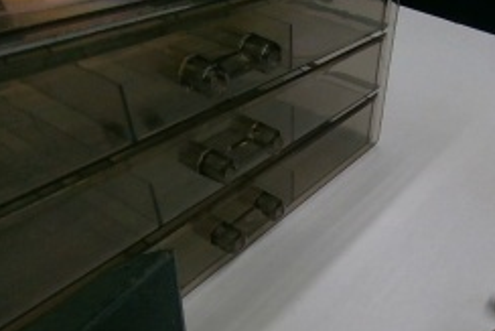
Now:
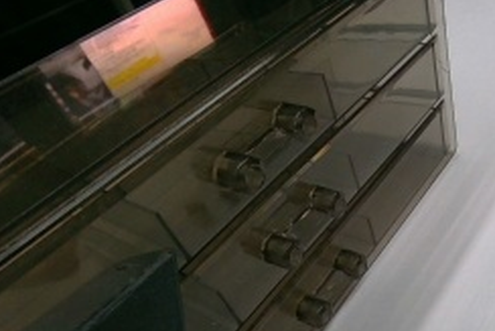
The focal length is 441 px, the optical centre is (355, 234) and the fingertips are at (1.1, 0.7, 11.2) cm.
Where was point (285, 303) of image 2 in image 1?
[200, 224]
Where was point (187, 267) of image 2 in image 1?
[128, 149]
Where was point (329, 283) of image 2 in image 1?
[248, 216]
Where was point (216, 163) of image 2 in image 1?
[183, 61]
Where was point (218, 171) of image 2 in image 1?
[184, 68]
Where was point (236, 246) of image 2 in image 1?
[174, 152]
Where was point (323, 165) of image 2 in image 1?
[265, 108]
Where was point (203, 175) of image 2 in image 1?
[168, 69]
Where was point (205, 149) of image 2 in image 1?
[173, 48]
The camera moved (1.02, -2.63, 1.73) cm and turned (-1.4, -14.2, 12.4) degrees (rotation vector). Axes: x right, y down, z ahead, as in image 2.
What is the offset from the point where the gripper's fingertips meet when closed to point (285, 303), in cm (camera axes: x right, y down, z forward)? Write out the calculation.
In image 1: (200, 224)
Lens distortion: small
Corrected for the turn = (200, 224) rotated by (1.4, 14.2, -12.4) degrees = (315, 234)
Parallax in y = 234 - 303 = -69 px
Pixels from centre = 234 - 234 = 0 px
Depth = (focal length · move down - pixels from centre · move ahead) / parallax = (441 · (-2.63) - 0 · 1.73) / (-69) = (-1159.83 - 0) / (-69) = -1159.83 / (-69) = 16.8 cm
Right of the camera = (x - centre x) · depth / focal length = (285 - 355) · 16.8 / 441 = -2.7 cm
Down from the camera = (y - centre y) · depth / focal length = (303 - 234) · 16.8 / 441 = 2.6 cm
From the fingertips = (right, down, depth) - fingertips = (-2.7, 2.6, 16.8) - (1.1, 0.7, 11.2) = (-3.8, 1.9, 5.6) cm
Is that point where the fingertips would close? no
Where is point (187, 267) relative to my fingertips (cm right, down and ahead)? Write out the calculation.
In image 1: (128, 149)
Lens distortion: small
Corrected for the turn = (128, 149) rotated by (1.4, 14.2, -12.4) degrees = (239, 181)
Parallax in y = 181 - 267 = -86 px
Pixels from centre = 181 - 234 = -53 px
Depth = (focal length · move down - pixels from centre · move ahead) / parallax = (441 · (-2.63) - (-53) · 1.73) / (-86) = (-1159.83 - (-91.69)) / (-86) = -1068.14 / (-86) = 12.4 cm
Right of the camera = (x - centre x) · depth / focal length = (187 - 355) · 12.4 / 441 = -4.7 cm
Down from the camera = (y - centre y) · depth / focal length = (267 - 234) · 12.4 / 441 = 0.9 cm
From the fingertips = (right, down, depth) - fingertips = (-4.7, 0.9, 12.4) - (1.1, 0.7, 11.2) = (-5.8, 0.2, 1.2) cm
Is that point where the fingertips would close? no
